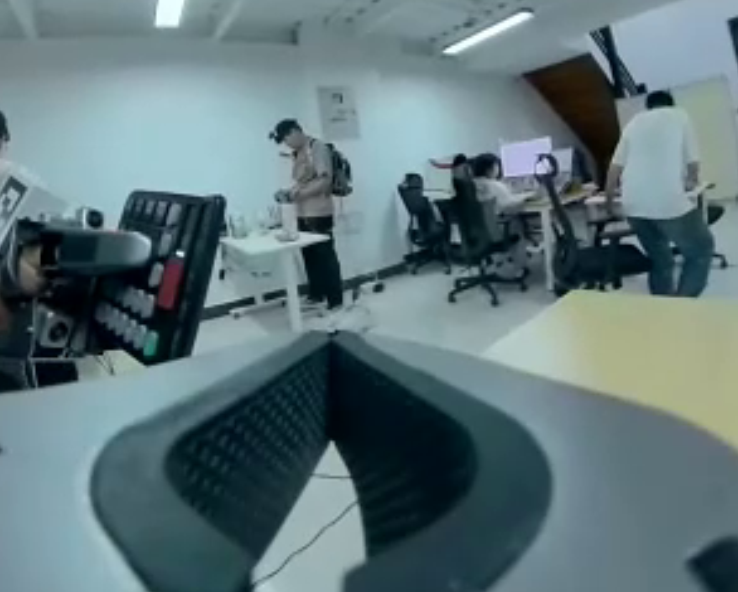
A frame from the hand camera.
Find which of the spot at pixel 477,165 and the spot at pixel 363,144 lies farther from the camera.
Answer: The spot at pixel 363,144
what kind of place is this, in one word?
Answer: office
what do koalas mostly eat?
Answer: koalas mostly eat eucalyptus leaves.
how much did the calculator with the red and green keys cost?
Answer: i can't tell its price from the photo.
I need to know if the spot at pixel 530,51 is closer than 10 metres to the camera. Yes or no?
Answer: Yes
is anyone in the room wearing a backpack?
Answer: yes, the person standing by the white table has one on.
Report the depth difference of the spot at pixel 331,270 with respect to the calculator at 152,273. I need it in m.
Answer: Approximately 3.33 metres
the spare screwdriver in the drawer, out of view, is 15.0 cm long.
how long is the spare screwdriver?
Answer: 15.0 cm
